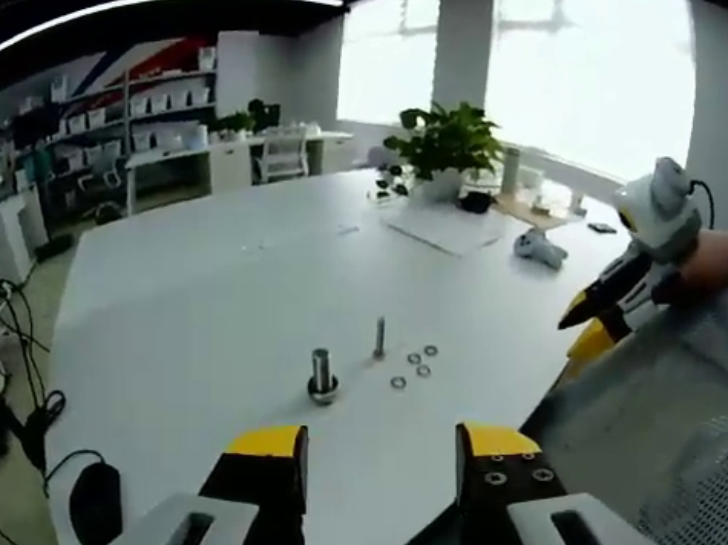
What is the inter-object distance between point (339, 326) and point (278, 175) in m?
3.109

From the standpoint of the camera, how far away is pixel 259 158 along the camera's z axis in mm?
3153

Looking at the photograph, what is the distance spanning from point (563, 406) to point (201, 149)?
11.093ft

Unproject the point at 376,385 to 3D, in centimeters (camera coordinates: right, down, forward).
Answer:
(1.4, 13.6, 37.5)

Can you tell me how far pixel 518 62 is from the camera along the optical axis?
7.012 feet

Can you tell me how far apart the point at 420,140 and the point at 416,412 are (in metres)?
0.939

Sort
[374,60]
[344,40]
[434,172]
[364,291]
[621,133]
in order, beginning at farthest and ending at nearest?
[344,40], [374,60], [621,133], [434,172], [364,291]

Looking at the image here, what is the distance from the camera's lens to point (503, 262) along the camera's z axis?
69.7 centimetres

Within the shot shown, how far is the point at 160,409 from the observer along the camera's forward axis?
306mm

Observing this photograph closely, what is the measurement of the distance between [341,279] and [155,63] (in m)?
5.930

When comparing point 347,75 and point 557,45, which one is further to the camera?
point 347,75

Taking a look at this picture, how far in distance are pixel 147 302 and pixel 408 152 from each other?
85.7 cm

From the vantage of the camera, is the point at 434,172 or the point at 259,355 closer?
the point at 259,355

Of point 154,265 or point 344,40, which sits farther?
point 344,40

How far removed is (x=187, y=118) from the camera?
175.09 inches

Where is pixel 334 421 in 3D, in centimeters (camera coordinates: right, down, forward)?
(-3.2, 16.2, 32.3)

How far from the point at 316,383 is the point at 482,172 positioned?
3.389 ft

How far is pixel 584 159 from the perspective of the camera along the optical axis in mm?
1936

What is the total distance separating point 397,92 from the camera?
3.555 metres

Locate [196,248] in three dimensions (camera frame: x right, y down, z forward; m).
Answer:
(-0.397, -0.059, 0.695)

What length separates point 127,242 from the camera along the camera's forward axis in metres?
0.723

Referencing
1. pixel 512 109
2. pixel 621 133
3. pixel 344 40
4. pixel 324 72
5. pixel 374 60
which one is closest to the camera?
pixel 621 133

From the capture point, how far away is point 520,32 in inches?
79.03
